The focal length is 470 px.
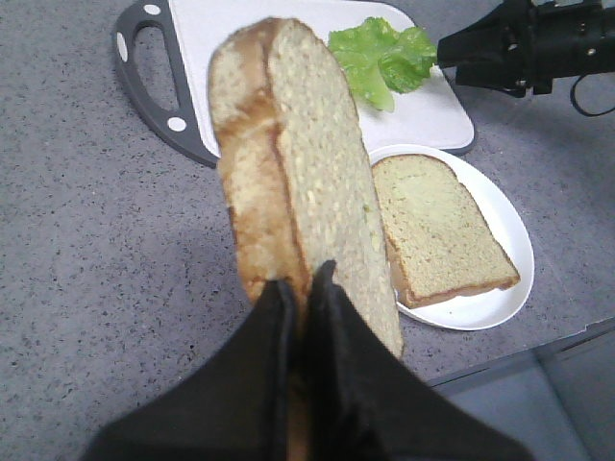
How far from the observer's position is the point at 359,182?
0.186 meters

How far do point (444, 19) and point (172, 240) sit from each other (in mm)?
499

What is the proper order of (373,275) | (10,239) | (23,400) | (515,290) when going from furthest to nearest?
(515,290), (10,239), (23,400), (373,275)

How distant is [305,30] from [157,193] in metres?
0.252

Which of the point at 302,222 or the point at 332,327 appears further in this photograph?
the point at 302,222

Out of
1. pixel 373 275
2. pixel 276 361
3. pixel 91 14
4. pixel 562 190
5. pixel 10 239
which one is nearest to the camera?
pixel 276 361

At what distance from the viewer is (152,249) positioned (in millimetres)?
346

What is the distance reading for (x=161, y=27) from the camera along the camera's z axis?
18.47 inches

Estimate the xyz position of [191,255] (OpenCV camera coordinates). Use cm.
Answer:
(-8.7, 3.5, 35.2)

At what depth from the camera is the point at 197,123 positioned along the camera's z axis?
0.413 metres

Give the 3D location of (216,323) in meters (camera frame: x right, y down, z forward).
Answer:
(-0.064, 0.080, 0.330)

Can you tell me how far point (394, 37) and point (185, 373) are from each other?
16.86 inches

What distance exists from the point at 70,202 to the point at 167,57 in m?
0.182

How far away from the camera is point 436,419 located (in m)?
0.064

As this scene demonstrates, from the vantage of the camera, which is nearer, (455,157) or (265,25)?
(265,25)

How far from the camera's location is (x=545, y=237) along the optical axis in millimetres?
471

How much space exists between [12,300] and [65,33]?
258mm

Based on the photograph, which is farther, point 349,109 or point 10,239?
point 10,239

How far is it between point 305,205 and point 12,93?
36.1 centimetres

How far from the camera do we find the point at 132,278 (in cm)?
33.0

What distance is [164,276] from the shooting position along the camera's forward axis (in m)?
0.337

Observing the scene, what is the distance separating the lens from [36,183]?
1.138ft

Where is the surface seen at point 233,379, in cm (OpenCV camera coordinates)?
(-1.2, 2.7, 7.4)
